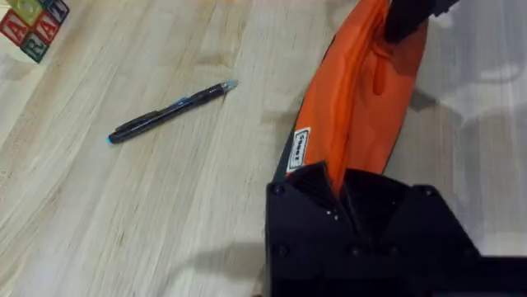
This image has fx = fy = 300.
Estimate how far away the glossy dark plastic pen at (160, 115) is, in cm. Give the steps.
Actual size ~ 14.6 cm
Edges: (108, 140), (235, 80)
Size in the image = sqrt((235 - 108)**2 + (140 - 80)**2) = 140 px
Distance = focal length * actual size / size in the image = 300 * 14.6 / 140 = 31.3 cm
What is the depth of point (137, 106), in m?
0.329
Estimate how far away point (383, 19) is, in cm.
22.4
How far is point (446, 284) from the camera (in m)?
0.093
